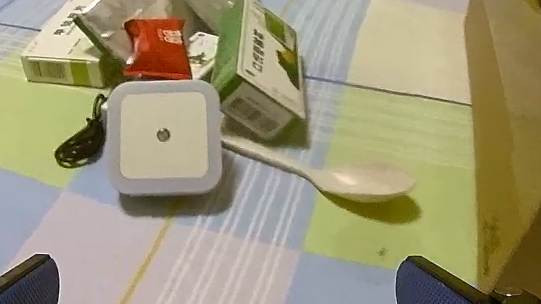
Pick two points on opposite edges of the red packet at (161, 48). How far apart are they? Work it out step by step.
Actual size ≈ 3.9 cm
Opposite edges: (131, 48), (186, 48)
Apparent size = 186 - 131 = 55 px
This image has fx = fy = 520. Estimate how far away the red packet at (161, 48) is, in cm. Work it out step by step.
Distance = focal length × actual size / apparent size = 520 × 3.9 / 55 = 36.9 cm
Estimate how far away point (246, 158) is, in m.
0.33
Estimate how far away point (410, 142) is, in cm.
34.0
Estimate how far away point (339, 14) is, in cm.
48.4
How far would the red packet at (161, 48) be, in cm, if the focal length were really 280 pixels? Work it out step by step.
Distance = focal length × actual size / apparent size = 280 × 3.9 / 55 = 19.9 cm
